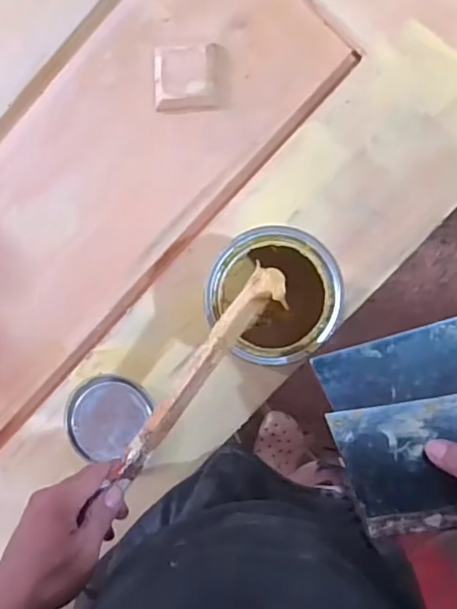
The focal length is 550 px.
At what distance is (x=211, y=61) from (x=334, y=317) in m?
0.307

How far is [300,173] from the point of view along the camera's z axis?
575mm

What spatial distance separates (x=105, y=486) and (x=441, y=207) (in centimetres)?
40.5

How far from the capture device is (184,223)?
57.8 centimetres

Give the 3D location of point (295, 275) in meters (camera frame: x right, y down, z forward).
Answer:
(0.061, -0.023, 0.534)

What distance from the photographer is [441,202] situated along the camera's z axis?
1.854 ft

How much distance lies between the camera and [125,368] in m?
0.562

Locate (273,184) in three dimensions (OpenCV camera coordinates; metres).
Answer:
(0.042, -0.112, 0.575)

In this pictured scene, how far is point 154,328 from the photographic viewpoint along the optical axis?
0.566 m

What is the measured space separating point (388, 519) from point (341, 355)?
128mm

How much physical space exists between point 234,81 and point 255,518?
42.2 cm

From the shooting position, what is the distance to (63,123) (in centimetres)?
59.9

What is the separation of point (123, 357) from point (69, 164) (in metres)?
0.206

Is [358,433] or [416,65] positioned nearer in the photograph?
[358,433]

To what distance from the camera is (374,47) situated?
584 millimetres

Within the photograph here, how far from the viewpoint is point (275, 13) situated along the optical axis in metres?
0.599

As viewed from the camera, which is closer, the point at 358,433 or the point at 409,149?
the point at 358,433

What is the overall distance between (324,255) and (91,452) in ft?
0.991

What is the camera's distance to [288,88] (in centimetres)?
59.1

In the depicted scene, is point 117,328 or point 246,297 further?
point 117,328

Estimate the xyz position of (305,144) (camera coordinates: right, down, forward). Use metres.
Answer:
(0.072, -0.149, 0.580)
